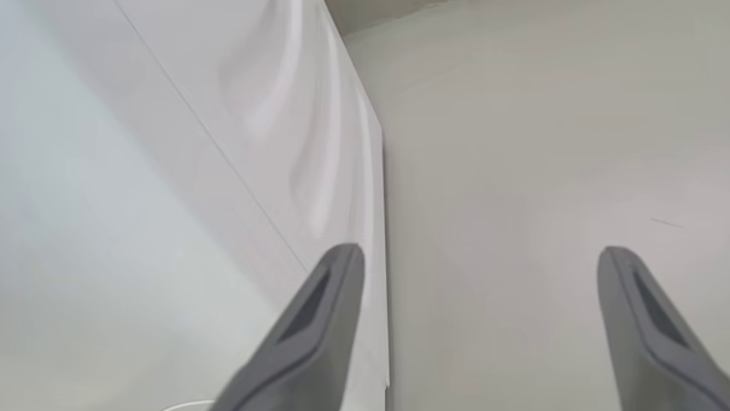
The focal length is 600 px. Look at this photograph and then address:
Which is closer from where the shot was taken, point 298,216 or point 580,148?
point 298,216

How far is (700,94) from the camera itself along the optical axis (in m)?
0.654

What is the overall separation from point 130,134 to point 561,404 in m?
0.373

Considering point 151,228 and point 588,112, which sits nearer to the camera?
point 151,228

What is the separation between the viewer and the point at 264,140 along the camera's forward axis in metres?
0.422

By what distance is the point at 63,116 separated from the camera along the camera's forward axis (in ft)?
0.909

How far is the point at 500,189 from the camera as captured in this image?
674 mm

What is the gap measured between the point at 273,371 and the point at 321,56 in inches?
22.69

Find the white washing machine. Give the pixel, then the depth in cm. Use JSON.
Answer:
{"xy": [52, 94], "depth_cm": 27.1}

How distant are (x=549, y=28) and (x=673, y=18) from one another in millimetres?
183

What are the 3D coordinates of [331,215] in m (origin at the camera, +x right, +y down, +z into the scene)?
(-0.028, 0.008, 0.507)

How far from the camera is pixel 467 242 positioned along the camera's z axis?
0.636 metres

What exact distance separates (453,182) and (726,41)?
403 millimetres

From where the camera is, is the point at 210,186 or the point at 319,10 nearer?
the point at 210,186

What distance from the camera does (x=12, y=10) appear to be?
24.7cm

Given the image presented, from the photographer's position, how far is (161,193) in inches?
12.06

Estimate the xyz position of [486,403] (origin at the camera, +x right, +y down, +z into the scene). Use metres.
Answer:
(0.103, 0.169, 0.493)

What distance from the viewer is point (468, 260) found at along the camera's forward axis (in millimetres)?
617
